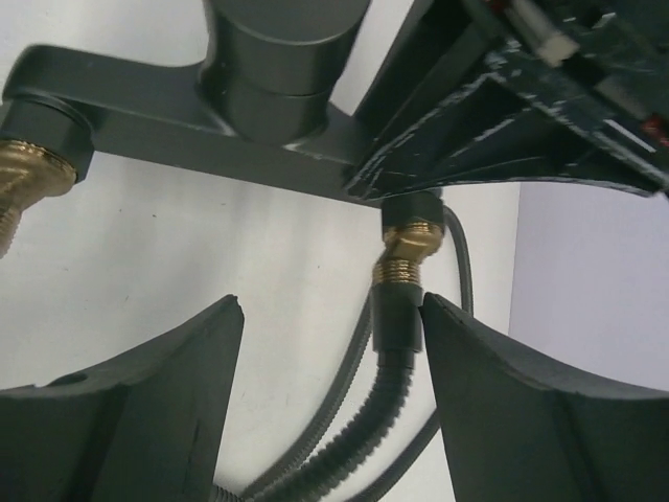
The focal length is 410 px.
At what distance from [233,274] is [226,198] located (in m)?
0.052

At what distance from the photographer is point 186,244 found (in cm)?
25.6

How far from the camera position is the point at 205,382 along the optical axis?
0.347 ft

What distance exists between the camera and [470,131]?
0.452ft

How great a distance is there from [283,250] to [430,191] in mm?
164

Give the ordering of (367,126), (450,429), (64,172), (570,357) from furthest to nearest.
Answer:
(570,357) > (367,126) > (64,172) > (450,429)

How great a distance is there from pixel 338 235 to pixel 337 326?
3.10 inches

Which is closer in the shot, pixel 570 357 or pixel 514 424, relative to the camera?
pixel 514 424

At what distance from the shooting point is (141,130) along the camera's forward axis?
14.8 cm

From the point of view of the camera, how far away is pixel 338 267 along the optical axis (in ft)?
1.154

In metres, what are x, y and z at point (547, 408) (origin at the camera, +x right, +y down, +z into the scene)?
(0.032, 0.023, 0.060)

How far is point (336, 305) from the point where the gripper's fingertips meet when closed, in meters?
0.204

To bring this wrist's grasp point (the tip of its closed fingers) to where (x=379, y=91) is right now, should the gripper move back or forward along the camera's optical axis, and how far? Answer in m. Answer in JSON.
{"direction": "forward", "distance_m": 0.025}

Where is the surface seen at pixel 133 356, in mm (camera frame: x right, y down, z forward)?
(-46, 22, 91)

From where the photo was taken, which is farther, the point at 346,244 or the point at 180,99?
the point at 346,244

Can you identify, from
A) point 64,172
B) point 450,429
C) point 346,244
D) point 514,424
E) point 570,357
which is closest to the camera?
point 514,424

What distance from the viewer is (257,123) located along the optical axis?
144 millimetres

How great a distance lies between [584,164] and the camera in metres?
0.146

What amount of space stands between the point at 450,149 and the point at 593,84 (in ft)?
0.151

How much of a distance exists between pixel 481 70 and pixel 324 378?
28.2 cm

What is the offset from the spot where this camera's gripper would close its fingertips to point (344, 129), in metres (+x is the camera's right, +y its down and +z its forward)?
(0.005, -0.069, 0.016)

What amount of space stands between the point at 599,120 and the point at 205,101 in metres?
0.133

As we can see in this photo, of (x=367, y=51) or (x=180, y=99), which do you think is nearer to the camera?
(x=180, y=99)

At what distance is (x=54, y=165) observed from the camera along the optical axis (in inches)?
5.16

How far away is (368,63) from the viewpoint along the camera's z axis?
372mm

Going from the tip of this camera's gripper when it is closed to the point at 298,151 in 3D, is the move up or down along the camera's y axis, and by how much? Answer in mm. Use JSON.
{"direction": "up", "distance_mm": 58}

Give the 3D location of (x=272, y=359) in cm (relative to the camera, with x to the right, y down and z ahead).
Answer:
(-4.8, 7.7, 30.5)
